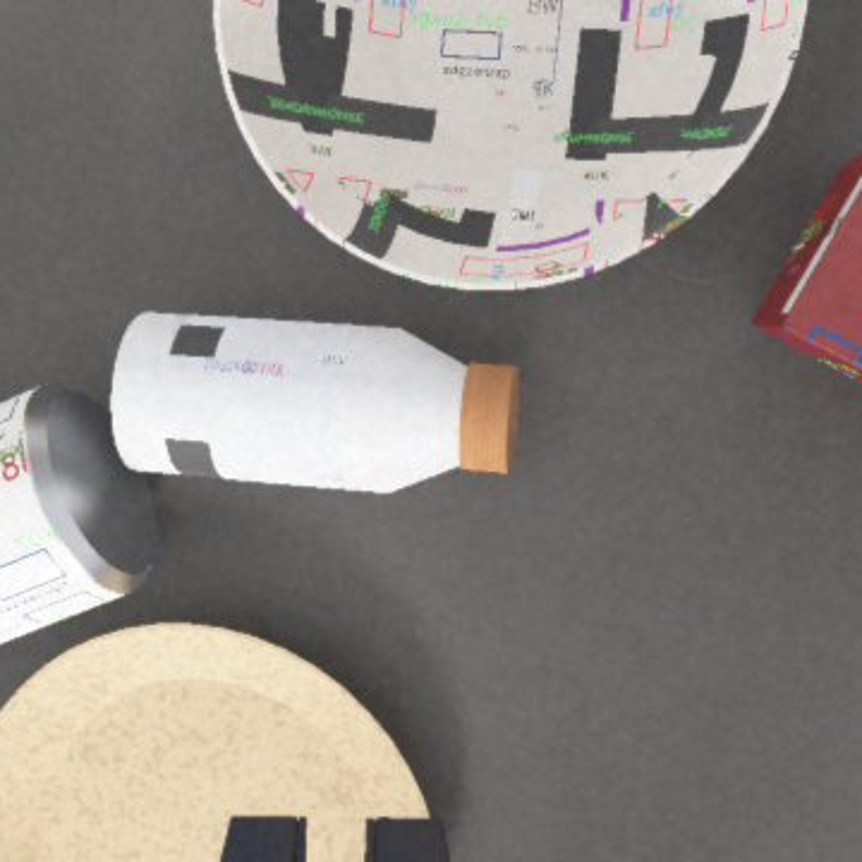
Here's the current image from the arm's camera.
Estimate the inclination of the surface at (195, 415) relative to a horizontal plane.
About 8 degrees
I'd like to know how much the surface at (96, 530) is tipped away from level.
About 90 degrees
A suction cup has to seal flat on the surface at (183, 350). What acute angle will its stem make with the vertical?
About 37 degrees
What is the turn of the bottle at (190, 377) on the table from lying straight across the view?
About 4 degrees
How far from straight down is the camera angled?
About 11 degrees
